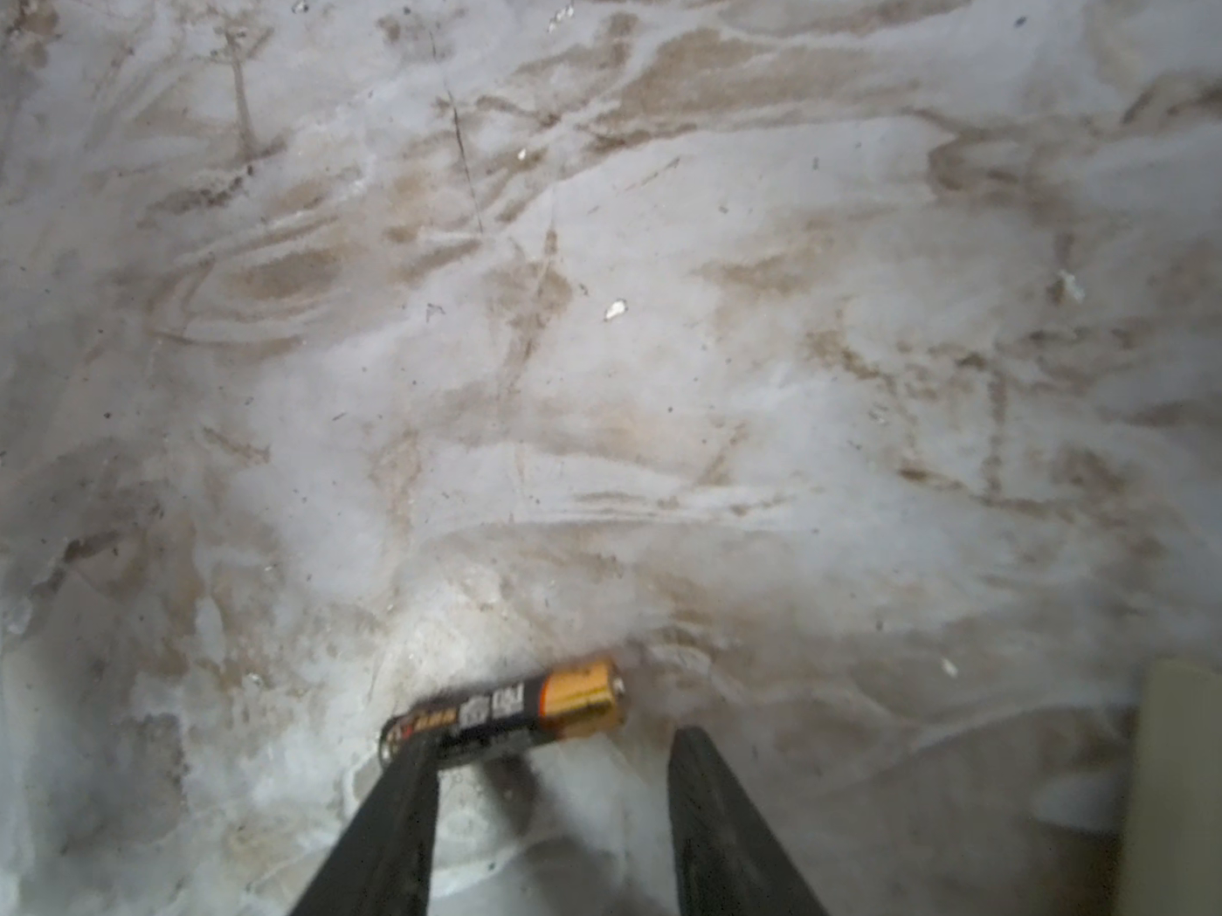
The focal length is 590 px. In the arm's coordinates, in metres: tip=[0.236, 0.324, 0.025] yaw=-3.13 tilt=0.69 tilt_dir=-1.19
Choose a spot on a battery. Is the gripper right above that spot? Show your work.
Battery: pixel (570, 702)
Spot straight below the gripper: (553, 754)
Gap right in the image ≈ 0.004 m
Gap up in the image ≈ 0.009 m
Image right, in the arm's axes = (cos(yaw), sin(yaw)) = (cos(-3.13), sin(-3.13)) = (-1.000, -0.012)
Image up, in the arm's axes = (-sin(yaw), cos(yaw)) = (0.012, -1.000)
Move = gap right × image right + gap up × image up = 0.004 × (-1.000, -0.012) + 0.009 × (0.012, -1.000) = (-0.004, -0.009) m
New position = tip + move = (0.236, 0.324) + (-0.004, -0.009) = (0.232, 0.315) m
Distance to move = √((-0.004)² + (-0.009)²) = 0.010 m
Lined up (within 0.02 m)? 0.010 < 0.02, so yes
